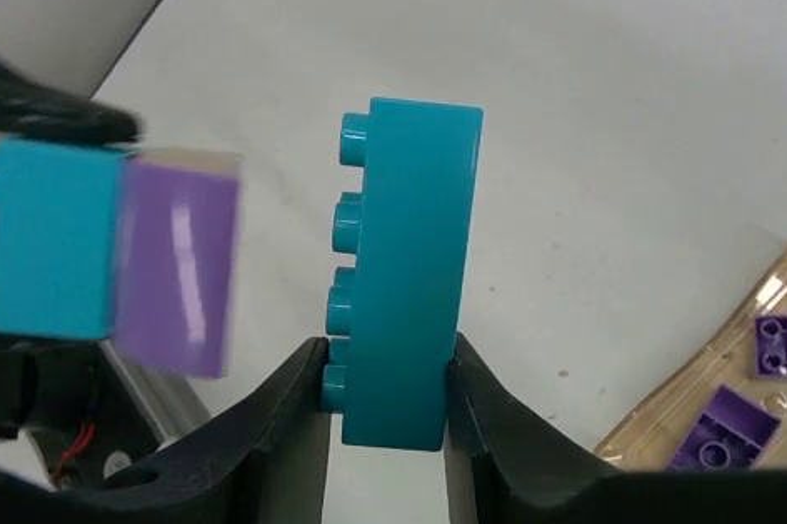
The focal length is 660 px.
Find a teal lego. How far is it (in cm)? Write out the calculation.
Pixel: (392, 304)
Endpoints: (373, 447), (414, 102)
Size in pixels = sqrt((414 - 373)**2 + (447 - 102)**2) = 347 px
Real size ~ 6.6 cm
Depth = focal length * real size / size in pixels = 660 * 6.6 / 347 = 12.6 cm
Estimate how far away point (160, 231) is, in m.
0.105
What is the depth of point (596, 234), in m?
0.400
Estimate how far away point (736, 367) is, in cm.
34.9
